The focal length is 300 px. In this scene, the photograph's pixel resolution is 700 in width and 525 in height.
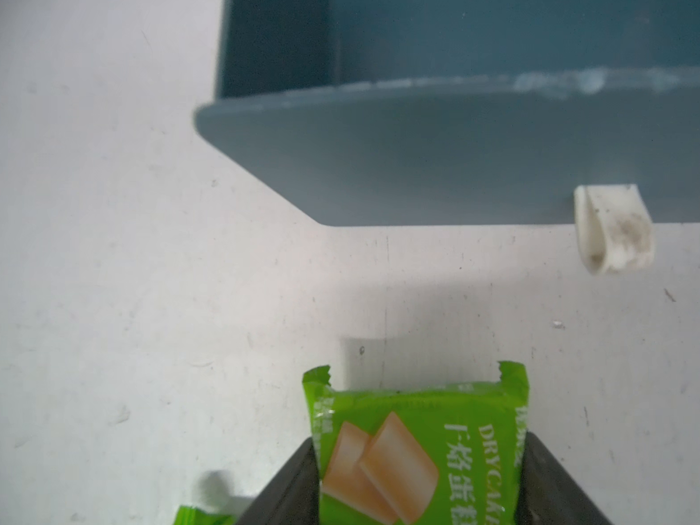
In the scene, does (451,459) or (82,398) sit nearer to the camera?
(451,459)

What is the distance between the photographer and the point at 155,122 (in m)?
0.151

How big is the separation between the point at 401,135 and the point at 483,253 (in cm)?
6.8

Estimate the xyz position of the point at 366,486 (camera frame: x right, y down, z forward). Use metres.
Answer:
(0.005, 0.053, 0.074)

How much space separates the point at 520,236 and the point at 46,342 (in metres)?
0.199

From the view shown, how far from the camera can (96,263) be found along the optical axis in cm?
14.5

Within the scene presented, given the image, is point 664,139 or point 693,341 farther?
point 693,341

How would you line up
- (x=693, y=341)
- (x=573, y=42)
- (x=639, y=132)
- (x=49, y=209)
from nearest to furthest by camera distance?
(x=639, y=132) → (x=693, y=341) → (x=573, y=42) → (x=49, y=209)

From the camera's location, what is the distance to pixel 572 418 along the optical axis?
96mm

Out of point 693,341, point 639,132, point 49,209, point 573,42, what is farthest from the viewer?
point 49,209

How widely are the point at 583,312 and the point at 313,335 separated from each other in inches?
4.10

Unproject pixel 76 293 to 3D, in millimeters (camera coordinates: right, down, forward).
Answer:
(-113, 13, 144)

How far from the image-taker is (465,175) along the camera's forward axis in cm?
7.5

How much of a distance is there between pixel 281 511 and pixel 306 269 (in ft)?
0.246

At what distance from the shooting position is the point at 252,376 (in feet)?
0.404

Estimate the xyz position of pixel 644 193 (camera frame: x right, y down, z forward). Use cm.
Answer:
(8.5, -1.9, 7.5)

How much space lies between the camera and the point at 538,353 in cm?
10.2

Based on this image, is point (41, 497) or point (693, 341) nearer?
point (693, 341)

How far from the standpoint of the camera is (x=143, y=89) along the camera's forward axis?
155 millimetres

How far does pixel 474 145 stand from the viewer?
0.207ft

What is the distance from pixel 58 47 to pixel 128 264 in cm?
10.8

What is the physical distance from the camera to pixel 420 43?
130 millimetres

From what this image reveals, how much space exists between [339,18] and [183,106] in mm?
80
